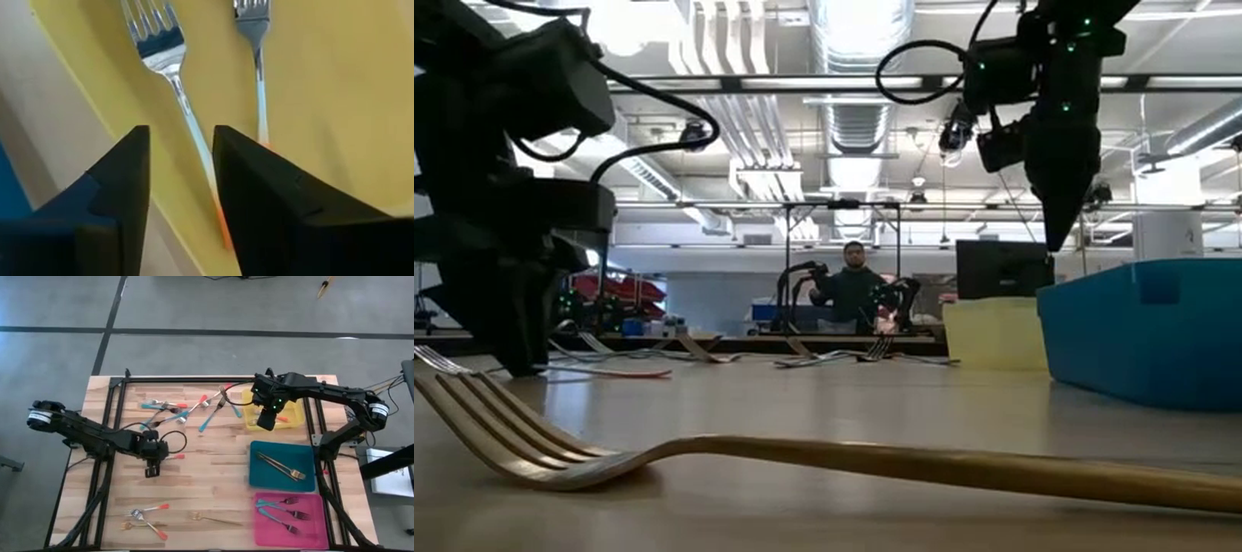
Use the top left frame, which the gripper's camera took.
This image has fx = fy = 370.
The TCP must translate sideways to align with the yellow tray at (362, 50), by 0.12m to the right.
